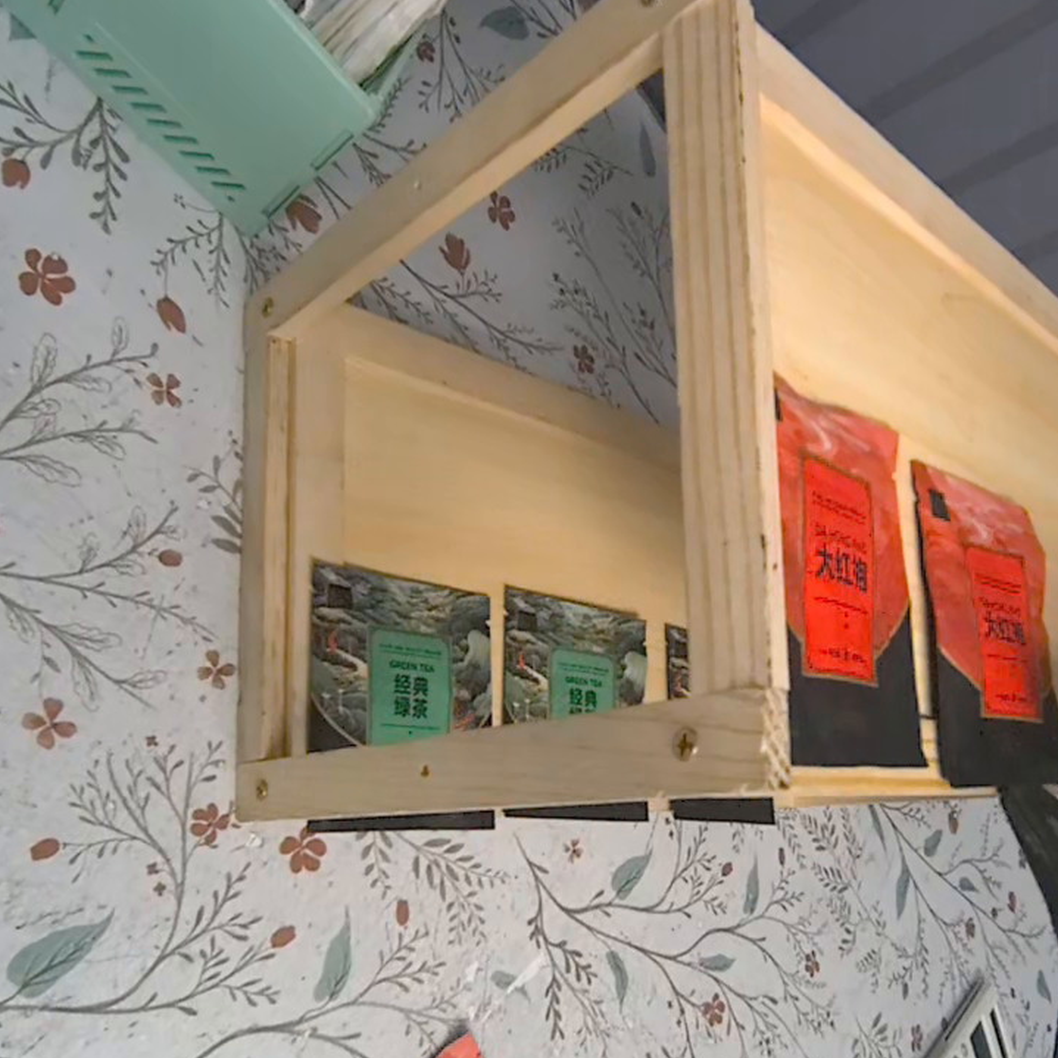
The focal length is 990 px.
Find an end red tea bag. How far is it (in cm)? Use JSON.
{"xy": [983, 558], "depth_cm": 30.1}
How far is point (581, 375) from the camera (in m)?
0.498
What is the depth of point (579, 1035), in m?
0.447
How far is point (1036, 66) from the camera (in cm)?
51.2
